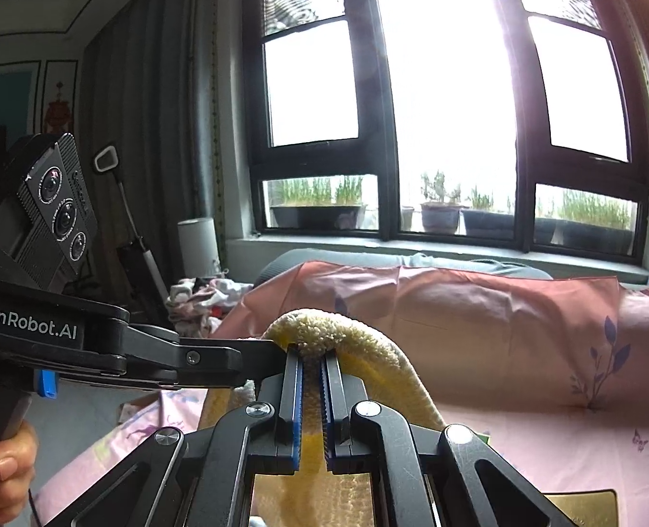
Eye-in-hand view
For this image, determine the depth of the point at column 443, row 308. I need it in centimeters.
54.9 cm.

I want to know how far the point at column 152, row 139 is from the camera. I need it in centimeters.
The camera is 135.5 cm from the point at column 152, row 139.

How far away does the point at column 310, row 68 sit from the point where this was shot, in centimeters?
Close to 115.9 cm.

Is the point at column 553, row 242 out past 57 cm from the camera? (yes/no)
yes

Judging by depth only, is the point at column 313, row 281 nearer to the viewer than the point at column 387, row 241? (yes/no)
yes

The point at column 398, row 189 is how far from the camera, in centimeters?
Looks like 119.1 cm.

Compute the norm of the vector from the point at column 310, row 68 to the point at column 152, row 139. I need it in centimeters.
Estimated: 94.2 cm.

